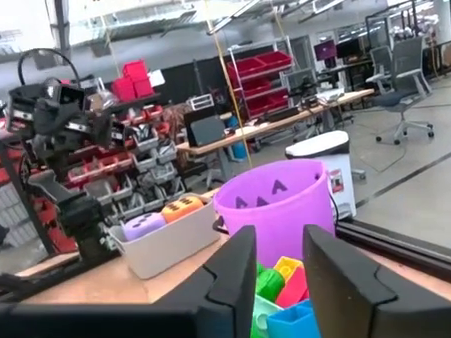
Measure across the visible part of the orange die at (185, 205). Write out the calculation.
True size ≈ 8.0 cm
Endpoints: (163, 216), (198, 199)
Size in pixels = √((198 − 163)² + (216 − 199)²) = 39 px
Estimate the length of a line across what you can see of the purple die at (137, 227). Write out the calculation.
True size ≈ 7.9 cm
Endpoints: (123, 234), (162, 216)
Size in pixels = √((162 − 123)² + (234 − 216)²) = 43 px
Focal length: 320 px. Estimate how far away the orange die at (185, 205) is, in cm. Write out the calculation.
Distance from the camera = focal length × true size / size in pixels = 320 × 8.0 / 39 = 65.6 cm
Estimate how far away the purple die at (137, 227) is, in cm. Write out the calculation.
Distance from the camera = focal length × true size / size in pixels = 320 × 7.9 / 43 = 58.8 cm
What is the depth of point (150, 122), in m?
2.352
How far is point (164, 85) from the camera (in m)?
4.850
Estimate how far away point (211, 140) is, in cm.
250.5
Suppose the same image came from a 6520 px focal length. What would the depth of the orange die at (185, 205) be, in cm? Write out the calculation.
Distance from the camera = focal length × true size / size in pixels = 6520 × 8.0 / 39 = 1337.4 cm
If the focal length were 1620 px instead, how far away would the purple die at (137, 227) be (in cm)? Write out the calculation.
Distance from the camera = focal length × true size / size in pixels = 1620 × 7.9 / 43 = 297.6 cm
